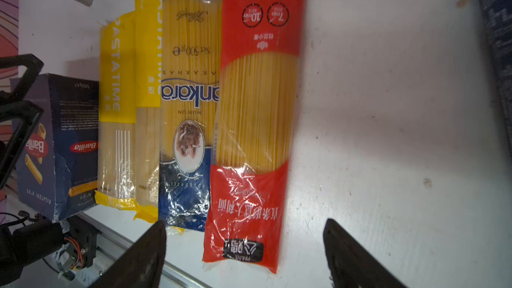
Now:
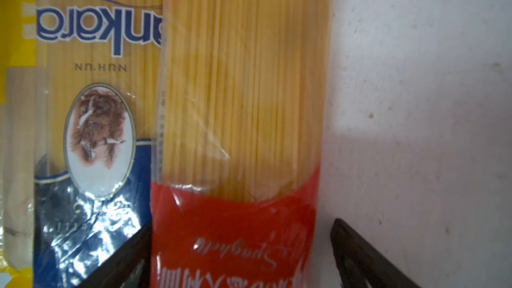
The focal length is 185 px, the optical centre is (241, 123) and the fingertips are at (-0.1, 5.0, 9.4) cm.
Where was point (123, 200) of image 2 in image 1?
[199, 173]
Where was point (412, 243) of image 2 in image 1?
[334, 199]
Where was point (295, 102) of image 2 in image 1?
[275, 132]
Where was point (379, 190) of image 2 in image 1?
[320, 174]
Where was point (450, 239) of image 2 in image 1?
[352, 198]
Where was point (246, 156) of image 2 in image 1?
[253, 155]
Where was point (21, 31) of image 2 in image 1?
[147, 90]
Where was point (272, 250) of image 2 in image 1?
[265, 194]
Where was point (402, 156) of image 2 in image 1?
[330, 158]
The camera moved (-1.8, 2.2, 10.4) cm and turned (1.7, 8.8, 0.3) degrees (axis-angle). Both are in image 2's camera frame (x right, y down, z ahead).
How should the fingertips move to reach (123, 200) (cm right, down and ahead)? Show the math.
In image 1: (199, 173)
Lens distortion: small
With the camera's turn undone = (199, 173) rotated by (-1.7, -8.8, -0.3) degrees = (168, 182)
Disparity in x = 168 - 123 = 45 px
Pixels from centre = 168 - 241 = -73 px
Depth = (focal length * move right - pixels from centre * move ahead) / disparity = (185 * (-1.8) - (-73) * 10.4) / 45 = (-333 - (-759.2)) / 45 = 426.2 / 45 = 9.5 cm
Right of the camera ~ -6.0 cm
Down from the camera ~ 3.6 cm
Offset = (right, down, depth) - fingertips = (-6.0, 3.6, 9.5) - (-0.1, 5.0, 9.4) = (-5.9, -1.4, 0.1) cm
Between the fingers? no
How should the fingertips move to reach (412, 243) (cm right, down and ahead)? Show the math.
In image 1: (334, 199)
Lens distortion: small
With the camera's turn undone = (334, 199) rotated by (-1.7, -8.8, -0.3) degrees = (302, 200)
Disparity in x = 302 - 412 = -110 px
Pixels from centre = 302 - 241 = 61 px
Depth = (focal length * move right - pixels from centre * move ahead) / disparity = (185 * (-1.8) - 61 * 10.4) / (-110) = (-333 - 634.4) / (-110) = -967.4 / (-110) = 8.8 cm
Right of the camera ~ 8.1 cm
Down from the camera ~ 5.3 cm
Offset = (right, down, depth) - fingertips = (8.1, 5.3, 8.8) - (-0.1, 5.0, 9.4) = (8.2, 0.3, -0.6) cm
Between the fingers? no
